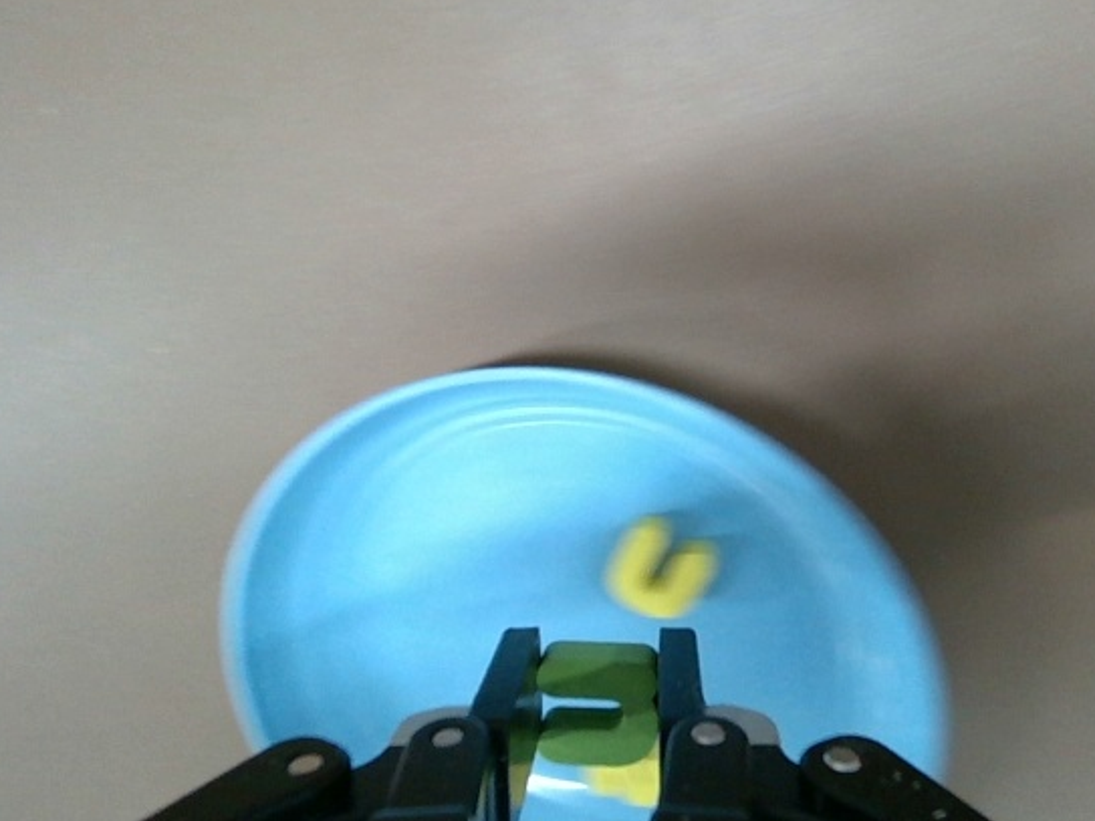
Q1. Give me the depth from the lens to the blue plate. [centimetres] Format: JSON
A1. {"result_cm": 21.9}

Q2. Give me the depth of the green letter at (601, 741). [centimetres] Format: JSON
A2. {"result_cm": 14.7}

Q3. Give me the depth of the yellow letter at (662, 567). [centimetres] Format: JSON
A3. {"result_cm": 20.9}

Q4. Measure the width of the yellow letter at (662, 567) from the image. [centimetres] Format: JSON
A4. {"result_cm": 2.7}

